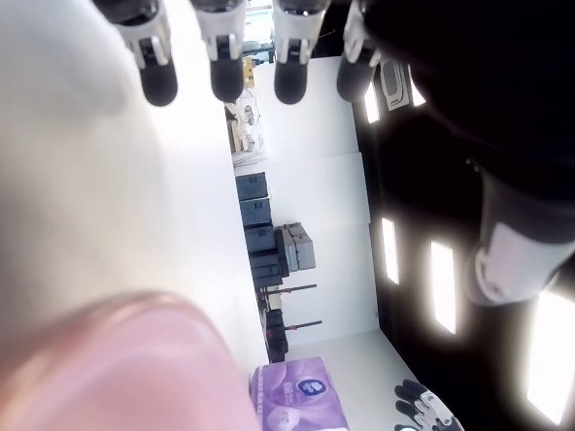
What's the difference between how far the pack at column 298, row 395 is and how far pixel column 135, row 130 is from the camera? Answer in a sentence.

The extra depth of the pack at column 298, row 395 over pixel column 135, row 130 is 0.4 ft.

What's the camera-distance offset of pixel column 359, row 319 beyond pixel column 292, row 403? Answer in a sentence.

Along the optical axis, pixel column 359, row 319 is offset behind pixel column 292, row 403 by 10.9 ft.

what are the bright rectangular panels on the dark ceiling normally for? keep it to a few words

lighting up the room

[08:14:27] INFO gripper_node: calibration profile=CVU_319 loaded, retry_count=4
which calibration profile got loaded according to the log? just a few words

profile CVU_319

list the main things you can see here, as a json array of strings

["robot fingers", "plastic pack", "pink object", "stacked dark bins", "grey cases", "ceiling lights", "white wall", "second robot hand"]

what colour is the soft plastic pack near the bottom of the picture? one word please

purple

